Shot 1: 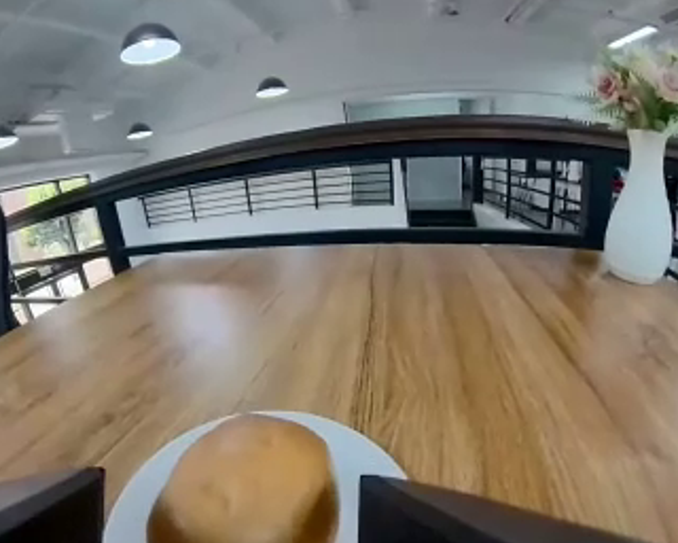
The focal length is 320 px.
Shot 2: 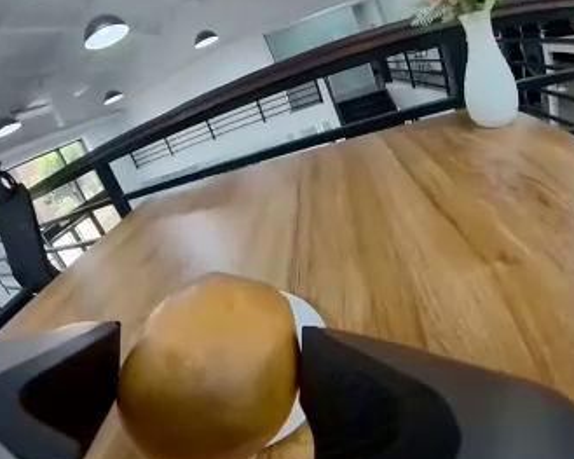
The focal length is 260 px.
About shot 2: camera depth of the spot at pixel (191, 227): 48 cm
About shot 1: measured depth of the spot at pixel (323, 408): 21 cm
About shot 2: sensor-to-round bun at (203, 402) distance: 8 cm
